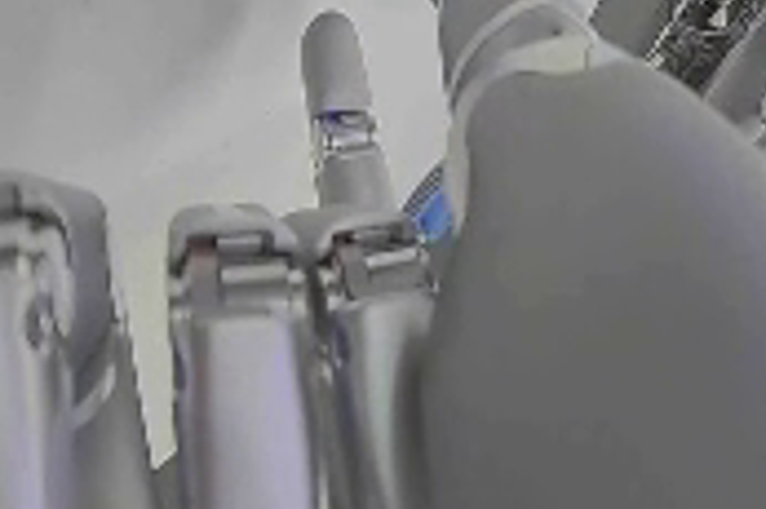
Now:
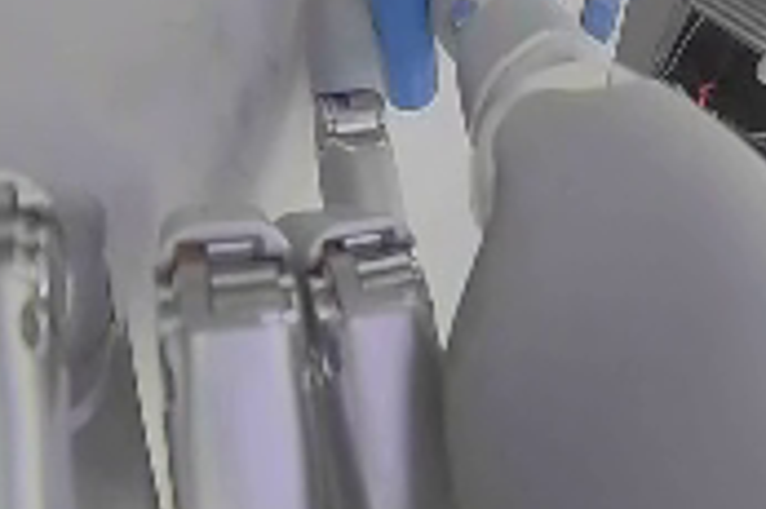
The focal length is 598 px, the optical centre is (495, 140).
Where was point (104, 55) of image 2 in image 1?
out of view
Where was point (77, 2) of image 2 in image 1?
out of view
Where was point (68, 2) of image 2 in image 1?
out of view
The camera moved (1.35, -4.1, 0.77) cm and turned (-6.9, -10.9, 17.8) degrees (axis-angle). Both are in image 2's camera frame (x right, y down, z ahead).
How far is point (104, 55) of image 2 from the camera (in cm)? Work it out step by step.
Match in image 1: out of view, so can't triangulate
Depth by eye ≈ 9.3 cm
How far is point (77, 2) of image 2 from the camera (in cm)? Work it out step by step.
Match in image 1: out of view, so can't triangulate
Depth by eye ≈ 8.4 cm
